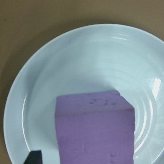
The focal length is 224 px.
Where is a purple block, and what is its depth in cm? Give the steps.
Position in the image: (96, 146)
Edge pixels: (57, 143), (133, 137)
Apparent size = sqrt((133 - 57)**2 + (143 - 137)**2) = 76 px
Physical size ~ 5.7 cm
Distance from the camera = focal length * physical size / apparent size = 224 * 5.7 / 76 = 16.8 cm
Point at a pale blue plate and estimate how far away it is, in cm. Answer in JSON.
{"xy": [96, 54], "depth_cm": 21.7}
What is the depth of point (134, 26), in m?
0.222
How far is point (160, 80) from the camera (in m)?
0.231
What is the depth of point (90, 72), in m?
0.219
